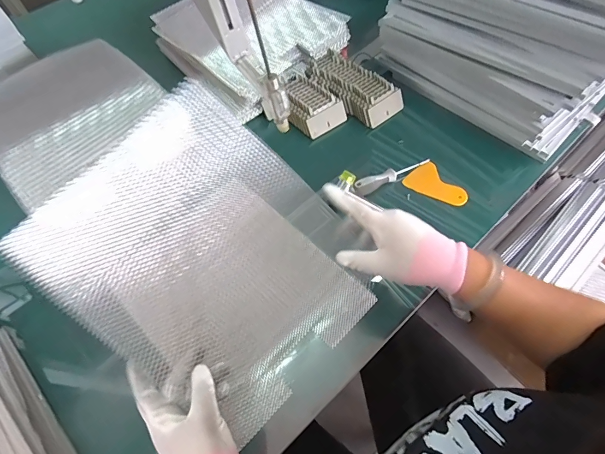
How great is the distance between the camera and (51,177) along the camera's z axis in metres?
0.548

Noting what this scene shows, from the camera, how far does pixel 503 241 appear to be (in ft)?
3.129

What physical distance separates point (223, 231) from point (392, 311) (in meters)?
0.351

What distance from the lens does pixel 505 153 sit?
2.180 ft

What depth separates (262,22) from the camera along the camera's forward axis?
0.759m

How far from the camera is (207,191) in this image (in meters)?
0.491

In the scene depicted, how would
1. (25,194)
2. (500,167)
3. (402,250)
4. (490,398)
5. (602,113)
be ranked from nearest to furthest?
(490,398)
(402,250)
(25,194)
(500,167)
(602,113)

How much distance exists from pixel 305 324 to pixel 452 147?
0.478 meters

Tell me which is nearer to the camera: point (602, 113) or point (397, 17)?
point (397, 17)

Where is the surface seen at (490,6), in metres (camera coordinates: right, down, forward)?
(0.272, -0.319, 0.520)

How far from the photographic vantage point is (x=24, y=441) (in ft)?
1.380

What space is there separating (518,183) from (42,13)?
3.988 ft

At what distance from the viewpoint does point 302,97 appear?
0.683 meters

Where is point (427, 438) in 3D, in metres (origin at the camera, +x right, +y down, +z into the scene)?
(0.106, 0.178, 0.304)

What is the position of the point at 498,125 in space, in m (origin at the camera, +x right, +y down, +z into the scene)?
(0.344, -0.178, 0.631)

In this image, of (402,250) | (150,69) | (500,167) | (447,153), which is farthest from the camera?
(150,69)

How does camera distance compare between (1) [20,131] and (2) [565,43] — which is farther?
(1) [20,131]

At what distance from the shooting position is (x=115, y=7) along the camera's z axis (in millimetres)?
991

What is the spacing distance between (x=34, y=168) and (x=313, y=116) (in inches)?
18.29

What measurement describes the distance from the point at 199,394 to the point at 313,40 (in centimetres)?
65.0

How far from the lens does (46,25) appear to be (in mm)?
953

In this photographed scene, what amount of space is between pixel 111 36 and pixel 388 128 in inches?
32.66
